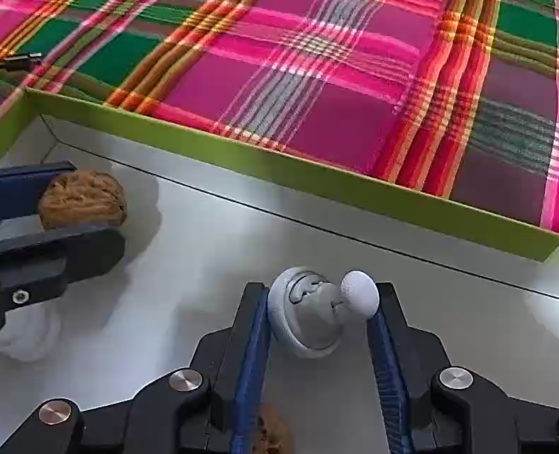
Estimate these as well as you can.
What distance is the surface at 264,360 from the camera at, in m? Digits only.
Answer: 0.104
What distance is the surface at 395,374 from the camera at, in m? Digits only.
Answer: 0.085
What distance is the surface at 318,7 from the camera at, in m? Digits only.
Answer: 0.212
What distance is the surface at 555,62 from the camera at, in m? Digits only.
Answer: 0.180
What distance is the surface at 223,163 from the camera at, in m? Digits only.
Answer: 0.137
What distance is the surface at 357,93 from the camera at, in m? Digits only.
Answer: 0.176
